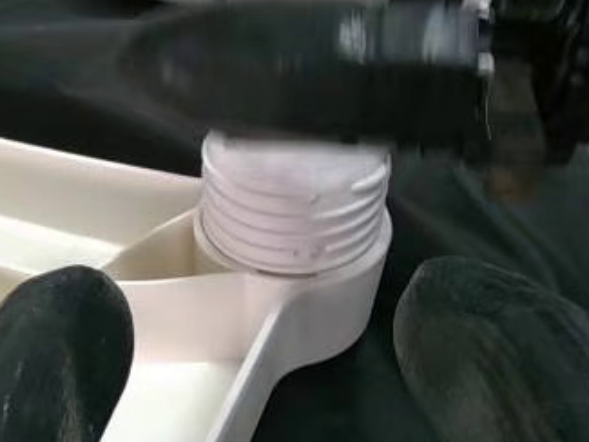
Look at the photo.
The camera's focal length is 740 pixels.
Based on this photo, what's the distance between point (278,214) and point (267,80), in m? approx. 0.068 metres
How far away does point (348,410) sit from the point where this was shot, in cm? approx. 23.1 centimetres
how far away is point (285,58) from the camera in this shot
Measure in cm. approx. 13.4 centimetres
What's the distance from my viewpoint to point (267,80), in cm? approx. 13.5 centimetres
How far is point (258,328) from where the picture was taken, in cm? approx. 21.0 centimetres
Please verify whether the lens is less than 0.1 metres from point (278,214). no
